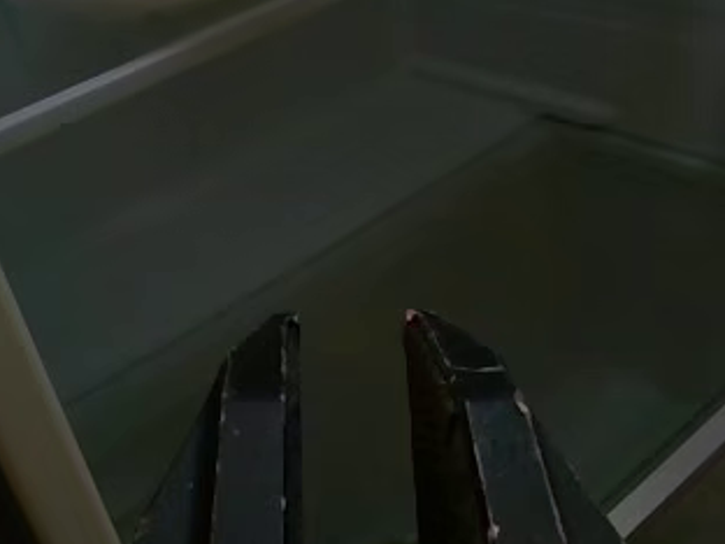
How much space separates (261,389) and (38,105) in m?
0.221

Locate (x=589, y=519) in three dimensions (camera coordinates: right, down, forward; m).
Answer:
(0.018, 0.019, 0.077)

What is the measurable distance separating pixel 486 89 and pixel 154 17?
0.431 m

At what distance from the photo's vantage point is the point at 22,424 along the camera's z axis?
7.32 inches

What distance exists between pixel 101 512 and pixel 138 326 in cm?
33.4

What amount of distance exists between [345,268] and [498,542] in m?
0.532

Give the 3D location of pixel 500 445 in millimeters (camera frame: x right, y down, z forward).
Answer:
(12, 15, 82)

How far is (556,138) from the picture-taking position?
67.9cm

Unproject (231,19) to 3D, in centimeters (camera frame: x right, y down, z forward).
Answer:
(-4.5, -8.7, 31.6)

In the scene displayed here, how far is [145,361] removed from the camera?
1.762 ft

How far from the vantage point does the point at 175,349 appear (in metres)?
0.546

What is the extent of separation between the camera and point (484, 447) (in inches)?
3.20

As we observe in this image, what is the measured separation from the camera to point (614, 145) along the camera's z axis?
2.139 ft

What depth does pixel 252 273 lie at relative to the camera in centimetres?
57.8

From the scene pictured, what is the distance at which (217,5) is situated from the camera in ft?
1.021

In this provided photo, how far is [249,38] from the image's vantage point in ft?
1.032
